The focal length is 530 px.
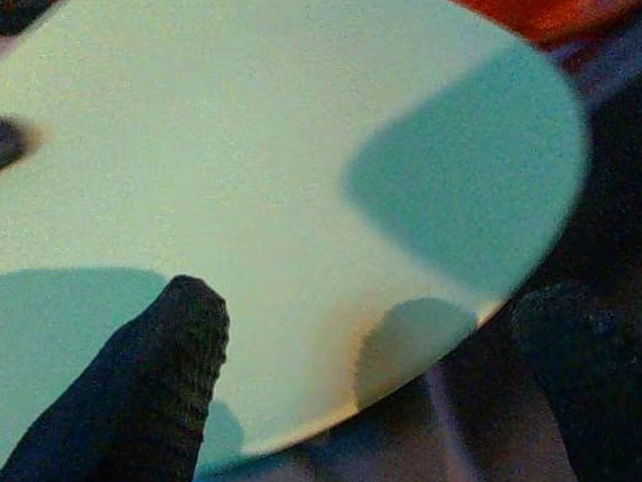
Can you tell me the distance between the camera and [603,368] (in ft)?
0.243

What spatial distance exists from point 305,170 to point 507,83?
71mm

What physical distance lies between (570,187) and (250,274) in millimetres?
91

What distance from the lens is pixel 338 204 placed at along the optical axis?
0.511 ft

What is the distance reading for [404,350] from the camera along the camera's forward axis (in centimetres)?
12.7

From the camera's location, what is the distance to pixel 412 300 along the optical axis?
13.3cm

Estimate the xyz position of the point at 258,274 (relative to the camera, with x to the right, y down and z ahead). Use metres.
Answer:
(-0.017, 0.009, 0.147)

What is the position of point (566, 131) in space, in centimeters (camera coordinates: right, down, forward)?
(7.4, -3.3, 15.5)

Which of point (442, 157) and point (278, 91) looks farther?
point (278, 91)

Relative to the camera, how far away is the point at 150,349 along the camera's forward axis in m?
0.074

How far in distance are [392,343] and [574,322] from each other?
53 millimetres

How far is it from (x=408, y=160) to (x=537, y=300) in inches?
2.98

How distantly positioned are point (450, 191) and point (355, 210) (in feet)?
0.091

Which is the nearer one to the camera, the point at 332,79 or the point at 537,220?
the point at 537,220

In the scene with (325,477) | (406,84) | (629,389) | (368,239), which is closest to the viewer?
(629,389)

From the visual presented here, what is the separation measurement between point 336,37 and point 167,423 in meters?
0.166

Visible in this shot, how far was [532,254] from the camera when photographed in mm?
132

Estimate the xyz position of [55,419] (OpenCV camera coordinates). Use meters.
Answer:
(-0.033, 0.022, 0.064)

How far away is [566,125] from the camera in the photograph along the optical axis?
0.157m

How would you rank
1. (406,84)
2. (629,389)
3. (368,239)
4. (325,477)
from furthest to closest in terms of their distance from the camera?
(406,84), (368,239), (325,477), (629,389)

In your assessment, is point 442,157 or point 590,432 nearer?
point 590,432

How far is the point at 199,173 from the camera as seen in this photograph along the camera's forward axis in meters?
0.175

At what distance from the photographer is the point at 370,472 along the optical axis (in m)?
0.121
